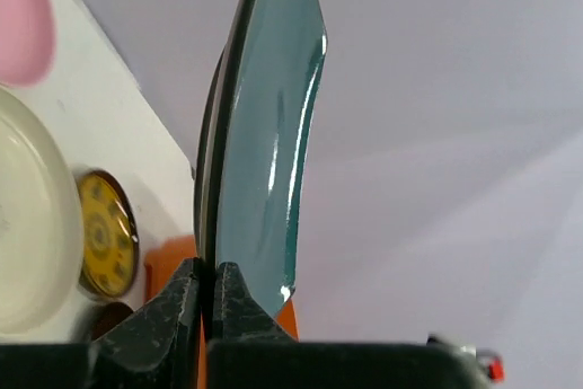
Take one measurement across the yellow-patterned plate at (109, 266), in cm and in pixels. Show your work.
Actual size ≈ 15.2 cm
Opposite edges: (106, 172), (111, 298)
Size in pixels = √((111 - 106)² + (298 - 172)²) = 126 px
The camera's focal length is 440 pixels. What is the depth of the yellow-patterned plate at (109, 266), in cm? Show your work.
Depth = focal length · actual size / size in pixels = 440 · 15.2 / 126 = 53.1 cm
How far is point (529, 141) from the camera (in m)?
0.991
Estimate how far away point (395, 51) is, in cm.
76.0
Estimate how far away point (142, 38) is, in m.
0.686
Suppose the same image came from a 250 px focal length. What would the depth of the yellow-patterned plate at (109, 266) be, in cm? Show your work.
Depth = focal length · actual size / size in pixels = 250 · 15.2 / 126 = 30.2 cm
